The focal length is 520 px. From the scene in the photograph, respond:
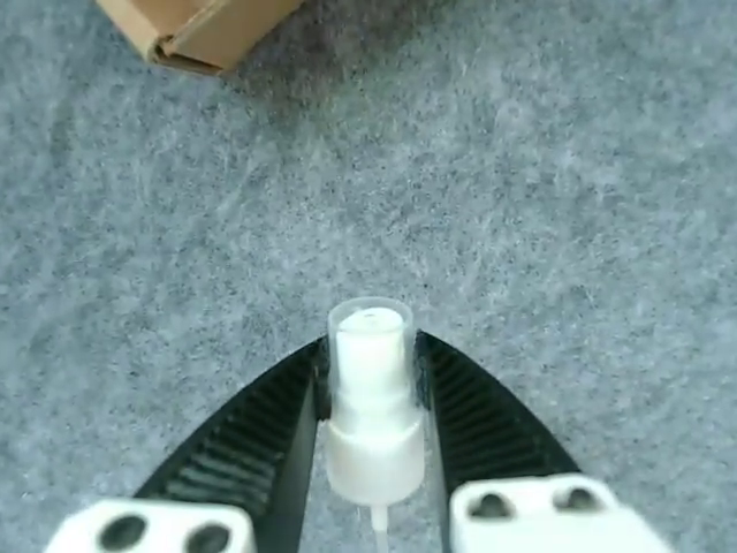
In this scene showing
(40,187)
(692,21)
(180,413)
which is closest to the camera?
(692,21)

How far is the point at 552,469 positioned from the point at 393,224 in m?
0.086

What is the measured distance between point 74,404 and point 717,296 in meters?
0.207

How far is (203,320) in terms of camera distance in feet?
0.541

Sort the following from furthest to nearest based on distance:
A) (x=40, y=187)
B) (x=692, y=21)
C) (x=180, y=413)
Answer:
(x=180, y=413), (x=40, y=187), (x=692, y=21)

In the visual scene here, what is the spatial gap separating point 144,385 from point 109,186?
66mm

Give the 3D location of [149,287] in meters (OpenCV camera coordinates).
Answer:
(-0.069, 0.003, 0.163)

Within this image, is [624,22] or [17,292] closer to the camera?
[624,22]

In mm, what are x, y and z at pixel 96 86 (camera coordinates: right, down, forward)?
(-77, -53, 146)

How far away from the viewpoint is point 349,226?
0.153m

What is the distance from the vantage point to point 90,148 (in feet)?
0.496

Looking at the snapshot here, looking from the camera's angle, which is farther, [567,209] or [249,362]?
[249,362]

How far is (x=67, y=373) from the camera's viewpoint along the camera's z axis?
6.82 inches

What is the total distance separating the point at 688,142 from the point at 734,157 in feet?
0.045

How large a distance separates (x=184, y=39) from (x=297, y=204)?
0.057 m

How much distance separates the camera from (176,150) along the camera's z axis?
150 mm

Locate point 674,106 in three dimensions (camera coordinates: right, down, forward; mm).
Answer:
(82, -46, 139)

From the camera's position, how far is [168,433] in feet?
0.587

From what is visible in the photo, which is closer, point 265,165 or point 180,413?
point 265,165

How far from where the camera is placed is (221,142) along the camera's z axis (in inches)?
5.85

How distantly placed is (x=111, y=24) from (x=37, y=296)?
0.086m

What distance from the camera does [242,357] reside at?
6.63 inches

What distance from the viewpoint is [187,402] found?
17.5cm
